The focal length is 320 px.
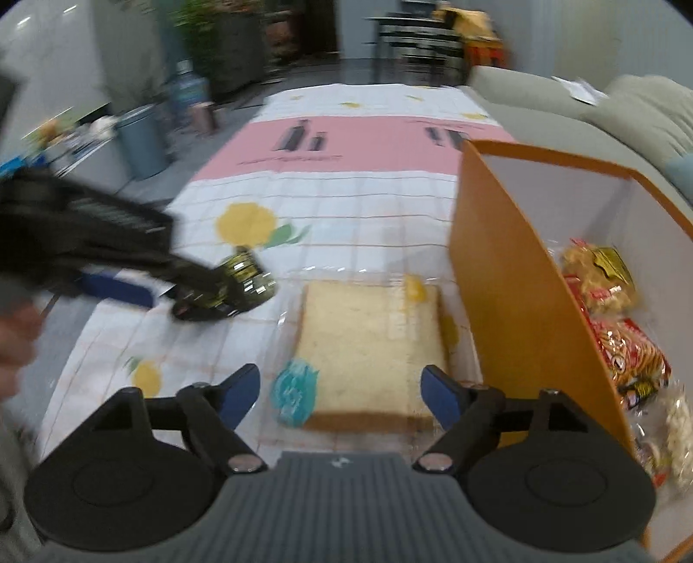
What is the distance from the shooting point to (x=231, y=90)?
8.039 feet

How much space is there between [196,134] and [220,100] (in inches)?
34.10

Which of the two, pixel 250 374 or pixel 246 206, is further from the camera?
pixel 246 206

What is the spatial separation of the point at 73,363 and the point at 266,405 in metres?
0.21

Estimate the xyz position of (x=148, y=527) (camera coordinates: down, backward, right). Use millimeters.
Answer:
(37, -34, -30)

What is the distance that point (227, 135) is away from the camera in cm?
180.4

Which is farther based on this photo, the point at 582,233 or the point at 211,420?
the point at 582,233

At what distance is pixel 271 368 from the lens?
227mm

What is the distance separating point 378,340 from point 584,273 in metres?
0.20

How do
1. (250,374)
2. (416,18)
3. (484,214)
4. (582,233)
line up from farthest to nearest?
(416,18) → (582,233) → (484,214) → (250,374)

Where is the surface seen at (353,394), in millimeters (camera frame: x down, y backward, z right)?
(59, -183, 7)

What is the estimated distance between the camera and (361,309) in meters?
0.22

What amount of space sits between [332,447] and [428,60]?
4309 millimetres

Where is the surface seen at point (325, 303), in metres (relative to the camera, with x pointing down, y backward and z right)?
(0.008, -0.228, -0.012)

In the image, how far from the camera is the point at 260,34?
2784 millimetres

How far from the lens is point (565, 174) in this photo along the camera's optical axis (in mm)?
236

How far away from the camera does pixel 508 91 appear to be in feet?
2.65

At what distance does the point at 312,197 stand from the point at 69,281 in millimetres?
291

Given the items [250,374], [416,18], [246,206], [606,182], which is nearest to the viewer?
[250,374]

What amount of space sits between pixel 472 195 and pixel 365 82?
3.18 meters

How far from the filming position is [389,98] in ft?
2.41

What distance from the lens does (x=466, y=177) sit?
228 millimetres

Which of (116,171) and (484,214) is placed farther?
(116,171)
